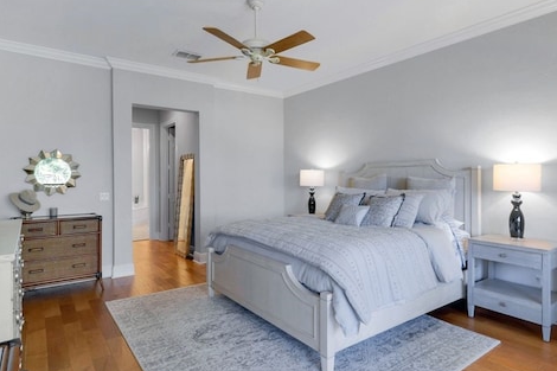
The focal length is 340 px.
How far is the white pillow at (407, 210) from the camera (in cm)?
328.6
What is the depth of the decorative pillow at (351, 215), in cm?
346.7
